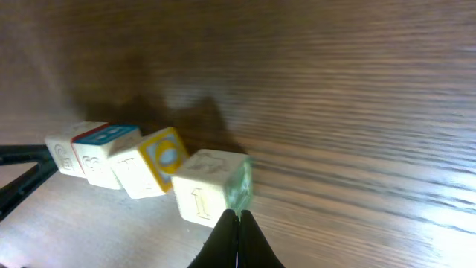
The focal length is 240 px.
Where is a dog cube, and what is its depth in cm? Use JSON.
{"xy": [212, 178], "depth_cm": 11.2}
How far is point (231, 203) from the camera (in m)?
0.116
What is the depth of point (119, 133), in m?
0.153
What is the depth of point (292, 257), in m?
0.150
